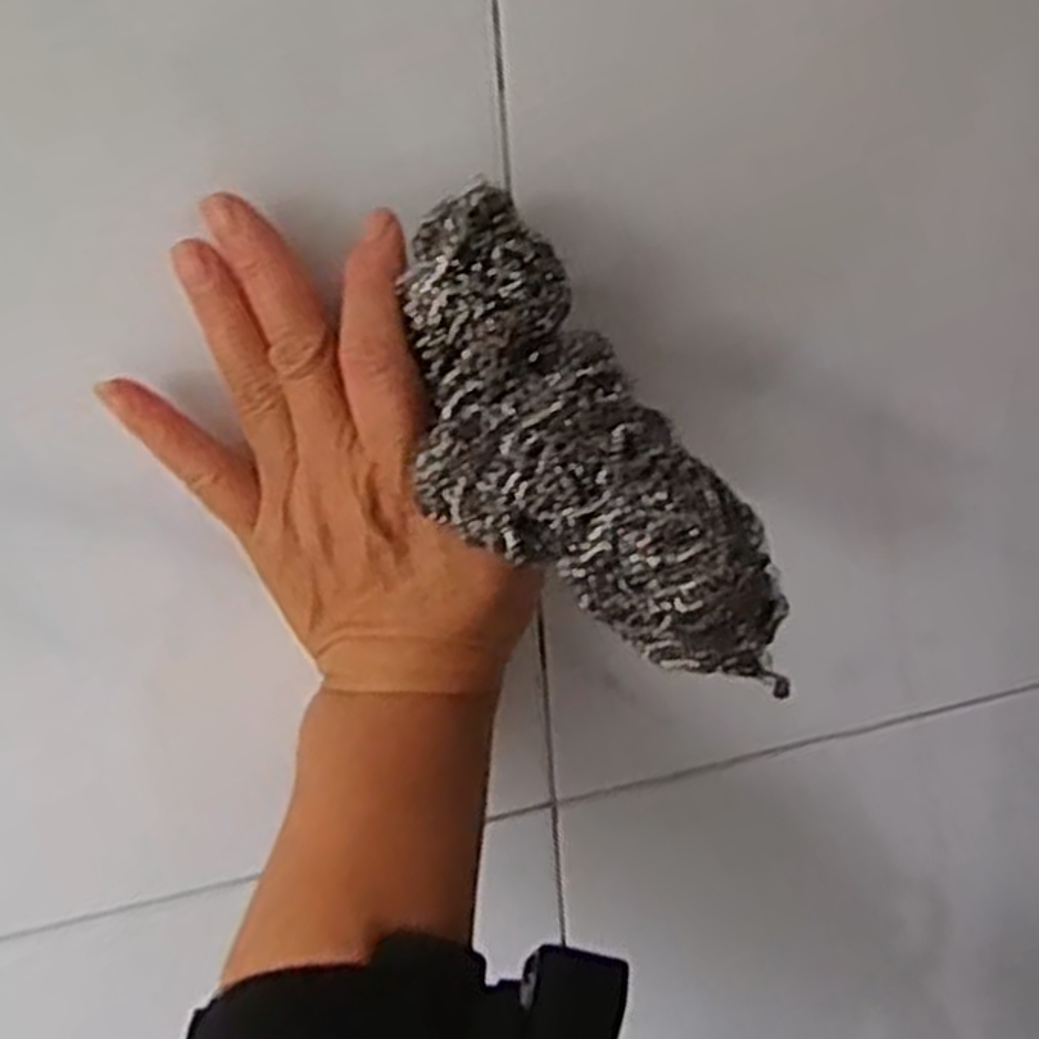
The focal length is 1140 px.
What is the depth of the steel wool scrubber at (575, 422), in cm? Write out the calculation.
Opposite edges: (421, 222), (784, 696)
True span ≈ 15.9 cm
Span in pixels = √((784 − 421)² + (696 − 222)²) = 597 px
Depth = focal length × true span ÷ span in pixels = 1140 × 15.9 ÷ 597 = 30.4 cm
